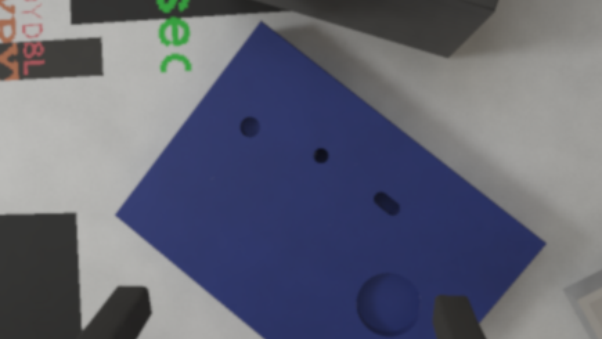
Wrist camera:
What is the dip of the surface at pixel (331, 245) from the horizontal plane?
0°.
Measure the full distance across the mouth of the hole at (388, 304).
2 cm.
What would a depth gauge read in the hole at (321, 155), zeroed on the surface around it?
1 cm.
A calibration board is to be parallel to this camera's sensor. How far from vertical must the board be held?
81°.
